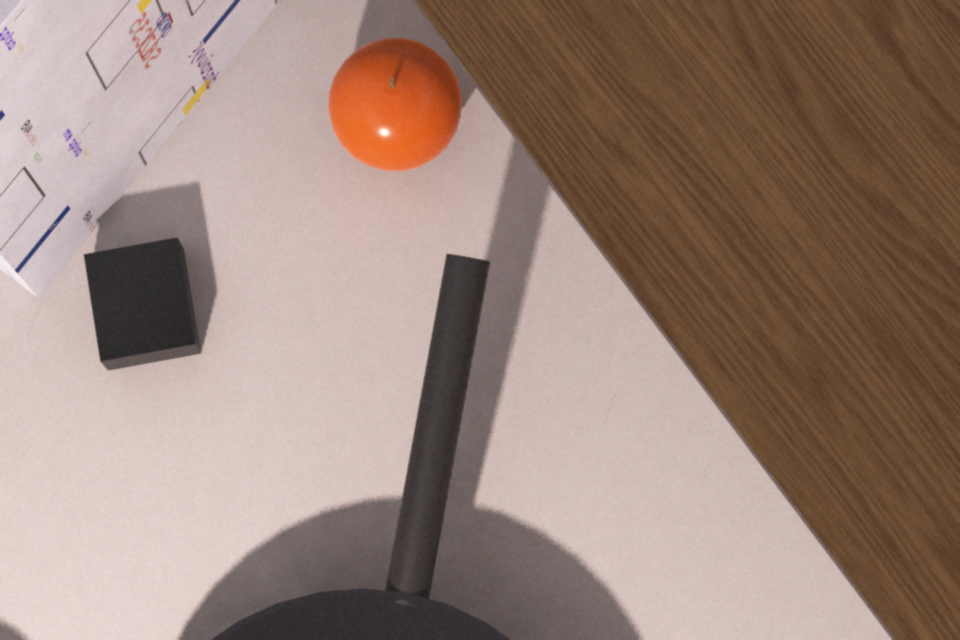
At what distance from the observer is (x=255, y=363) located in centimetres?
122.4

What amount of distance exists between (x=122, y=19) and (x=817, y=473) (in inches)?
42.10

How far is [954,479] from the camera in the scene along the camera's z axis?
2.007 meters

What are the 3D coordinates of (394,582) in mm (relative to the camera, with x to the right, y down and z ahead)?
(-42, 128, 1157)

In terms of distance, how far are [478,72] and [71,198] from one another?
37.17 inches

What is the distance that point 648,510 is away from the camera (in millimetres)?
1207

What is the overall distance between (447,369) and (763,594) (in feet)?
0.656

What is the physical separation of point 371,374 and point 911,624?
89.5 centimetres

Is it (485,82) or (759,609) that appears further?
(485,82)

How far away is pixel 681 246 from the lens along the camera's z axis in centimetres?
205.0

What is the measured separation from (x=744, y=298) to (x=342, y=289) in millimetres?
862

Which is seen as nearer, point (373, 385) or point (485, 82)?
point (373, 385)

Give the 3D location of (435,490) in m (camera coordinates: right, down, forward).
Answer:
(-0.022, 0.083, 1.157)

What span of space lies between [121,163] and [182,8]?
0.351ft

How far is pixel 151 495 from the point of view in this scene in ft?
3.971

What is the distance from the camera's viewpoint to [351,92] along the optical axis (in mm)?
1193

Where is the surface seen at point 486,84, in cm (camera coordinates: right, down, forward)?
(0.6, -20.6, 208.1)

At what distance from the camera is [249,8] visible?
48.27 inches

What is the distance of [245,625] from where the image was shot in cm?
115.2

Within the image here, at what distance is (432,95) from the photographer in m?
1.192

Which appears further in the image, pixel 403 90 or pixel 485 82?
pixel 485 82
